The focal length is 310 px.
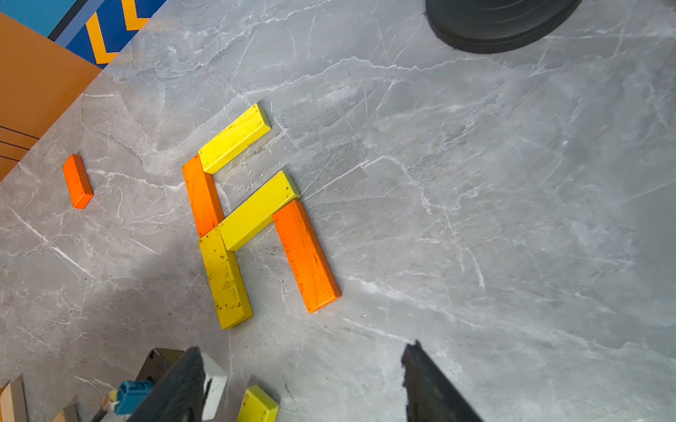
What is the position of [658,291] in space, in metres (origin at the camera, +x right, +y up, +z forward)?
(0.185, -0.043, 0.209)

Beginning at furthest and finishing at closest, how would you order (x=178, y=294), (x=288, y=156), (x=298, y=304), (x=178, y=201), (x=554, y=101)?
(x=178, y=201)
(x=178, y=294)
(x=288, y=156)
(x=298, y=304)
(x=554, y=101)

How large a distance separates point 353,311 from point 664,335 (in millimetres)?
184

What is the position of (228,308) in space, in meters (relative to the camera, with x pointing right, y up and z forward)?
(-0.106, -0.086, 0.297)

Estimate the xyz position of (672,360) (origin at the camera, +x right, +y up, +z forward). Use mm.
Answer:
(184, -76, 204)

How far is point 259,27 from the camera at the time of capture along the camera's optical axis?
362mm

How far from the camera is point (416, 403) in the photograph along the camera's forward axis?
0.305ft

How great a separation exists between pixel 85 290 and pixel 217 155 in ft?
0.90

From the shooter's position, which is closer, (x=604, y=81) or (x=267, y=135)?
(x=604, y=81)

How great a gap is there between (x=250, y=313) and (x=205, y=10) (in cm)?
38.4

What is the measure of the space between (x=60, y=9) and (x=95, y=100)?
12.8 cm

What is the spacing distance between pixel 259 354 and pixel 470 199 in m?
0.22

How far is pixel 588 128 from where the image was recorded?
0.761 feet

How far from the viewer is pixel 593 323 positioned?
0.22 m

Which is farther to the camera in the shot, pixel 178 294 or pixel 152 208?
pixel 152 208

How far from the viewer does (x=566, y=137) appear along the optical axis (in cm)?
23.5

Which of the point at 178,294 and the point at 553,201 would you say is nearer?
the point at 553,201

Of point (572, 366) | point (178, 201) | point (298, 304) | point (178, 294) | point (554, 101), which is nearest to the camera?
point (572, 366)

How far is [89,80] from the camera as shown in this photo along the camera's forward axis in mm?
505

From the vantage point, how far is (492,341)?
23.4cm

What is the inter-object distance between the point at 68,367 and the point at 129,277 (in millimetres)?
146

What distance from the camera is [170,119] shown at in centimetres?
39.6

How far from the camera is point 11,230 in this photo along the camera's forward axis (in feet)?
1.67
